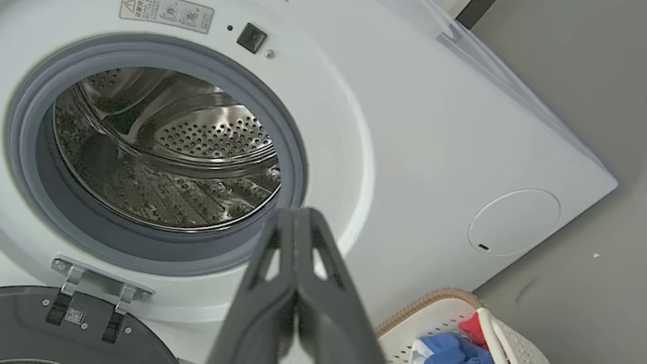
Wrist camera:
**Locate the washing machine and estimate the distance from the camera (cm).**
[421, 145], 50.0 cm

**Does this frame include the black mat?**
No

